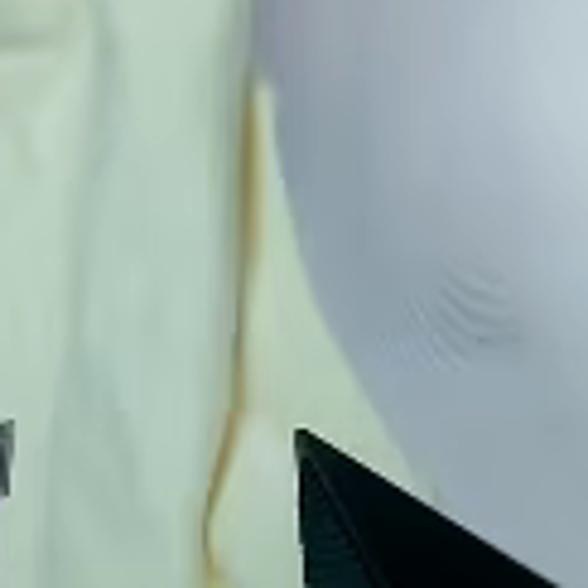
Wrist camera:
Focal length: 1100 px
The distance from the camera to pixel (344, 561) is 14 centimetres.
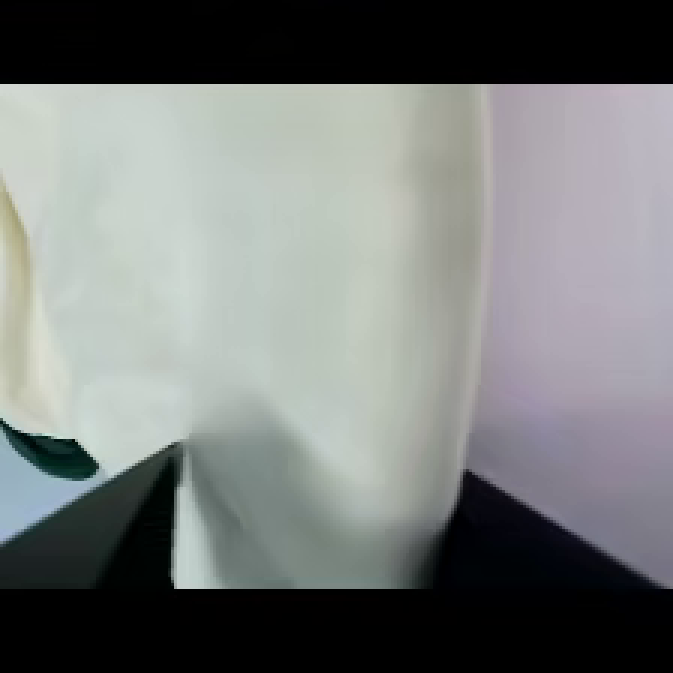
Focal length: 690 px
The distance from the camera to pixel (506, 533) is 12 centimetres.
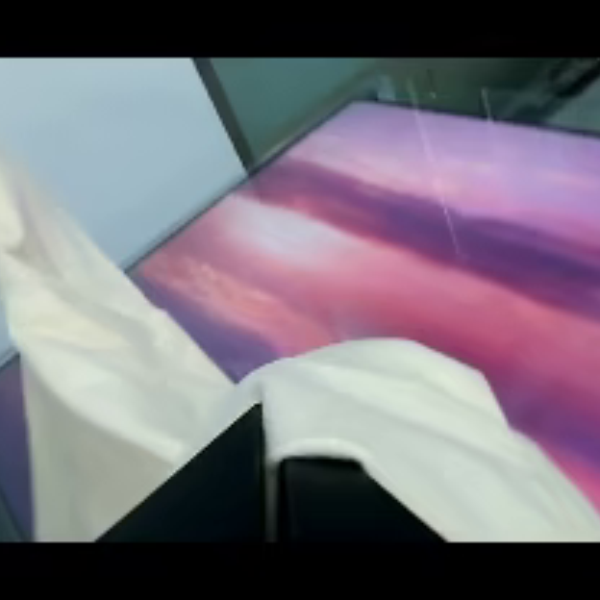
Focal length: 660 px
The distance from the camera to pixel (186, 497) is 11 centimetres.
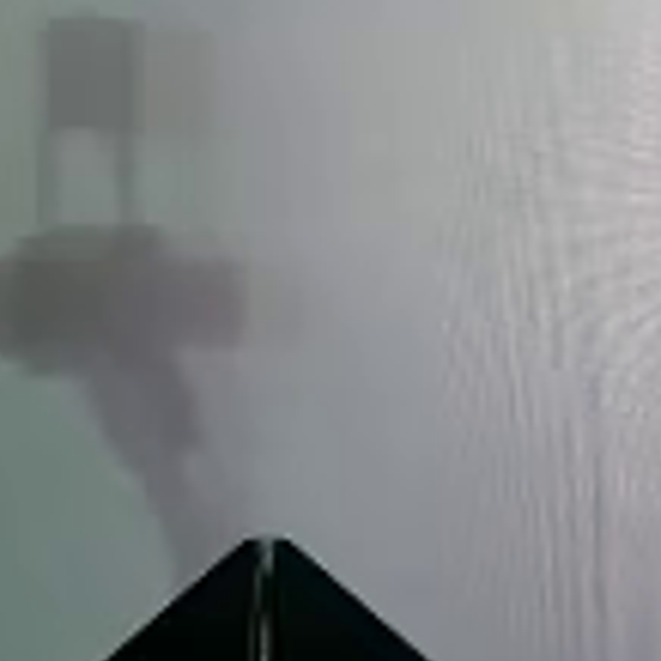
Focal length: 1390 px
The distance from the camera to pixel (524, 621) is 29 centimetres.
